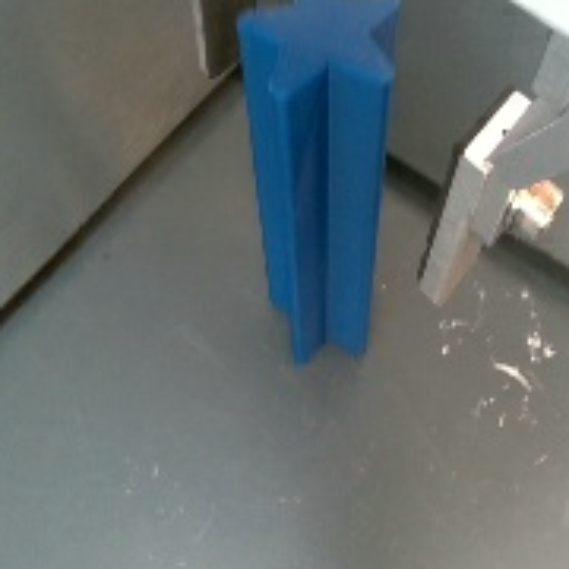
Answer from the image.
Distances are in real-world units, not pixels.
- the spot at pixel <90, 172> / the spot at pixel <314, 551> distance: 0.156 m
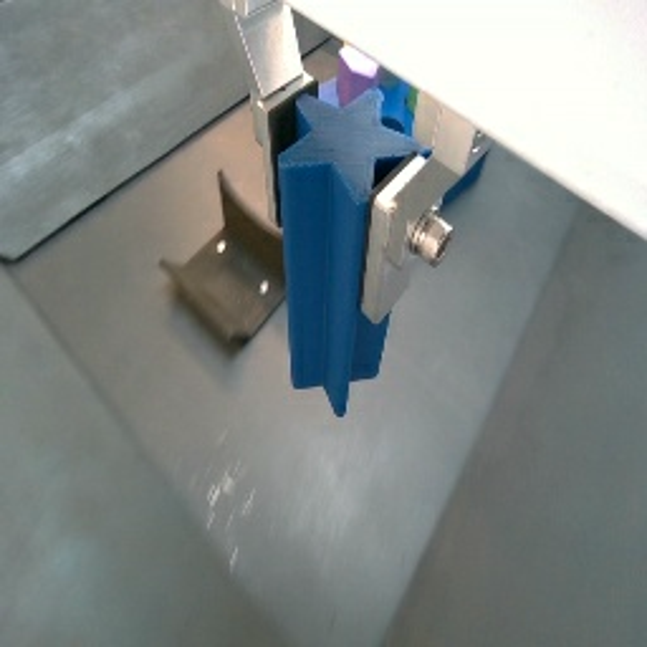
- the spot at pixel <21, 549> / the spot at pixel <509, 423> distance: 0.426 m
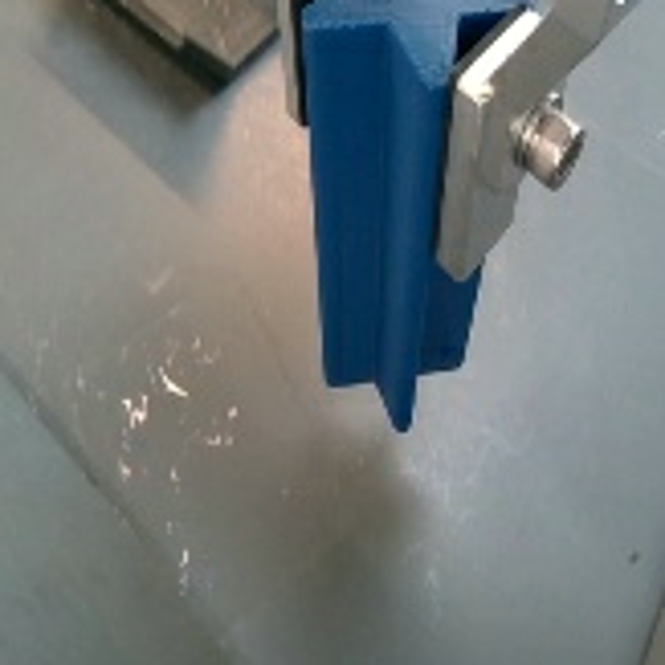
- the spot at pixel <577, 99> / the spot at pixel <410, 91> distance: 0.242 m
